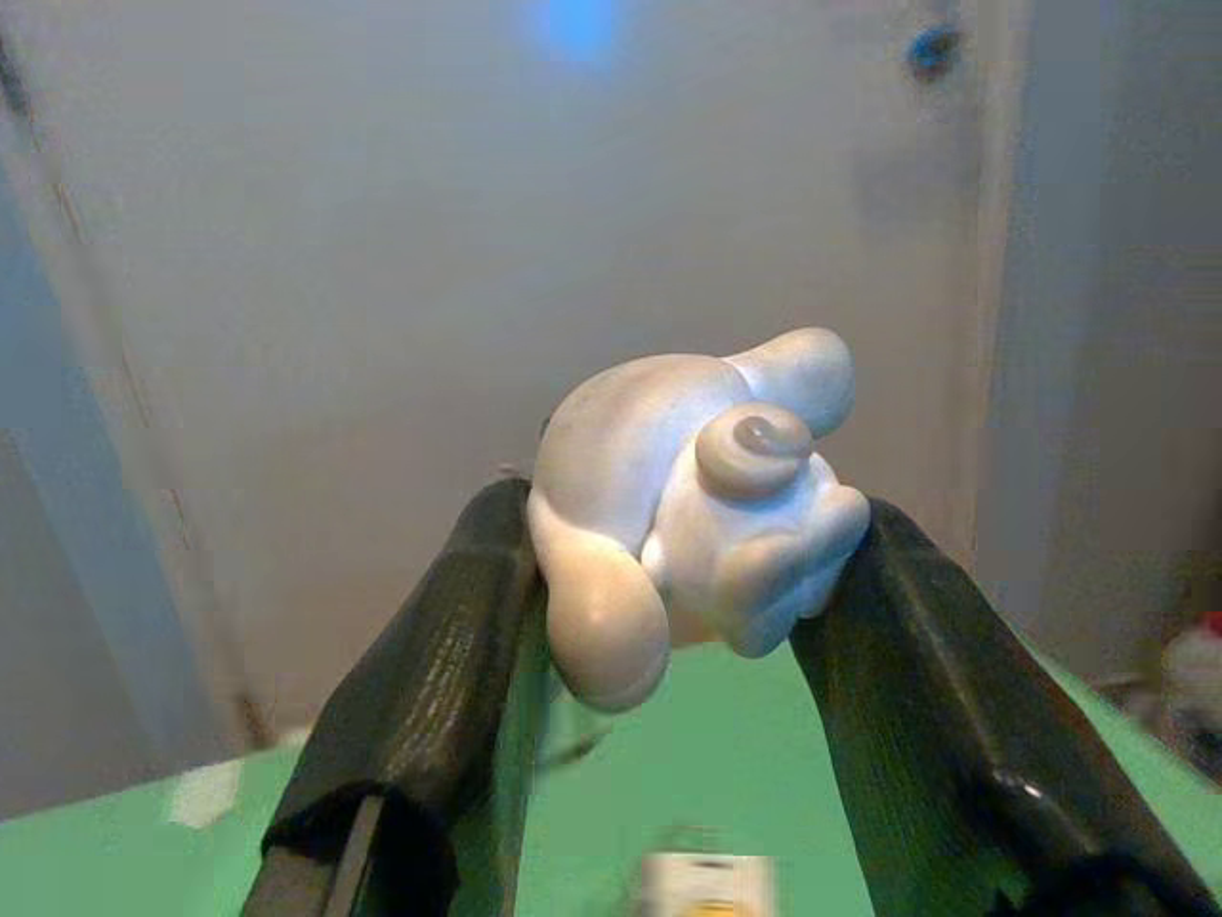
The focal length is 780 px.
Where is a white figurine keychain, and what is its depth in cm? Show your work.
Location: (694, 520)
Edges: (536, 551), (857, 492)
Size in the image = sqrt((857 - 536)^2 + (551 - 492)^2) = 326 px
Physical size: about 3.4 cm
Distance from the camera = focal length * physical size / size in the image = 780 * 3.4 / 326 = 8.1 cm
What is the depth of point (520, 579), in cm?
7.5
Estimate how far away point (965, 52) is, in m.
0.78
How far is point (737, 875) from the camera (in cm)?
35.8
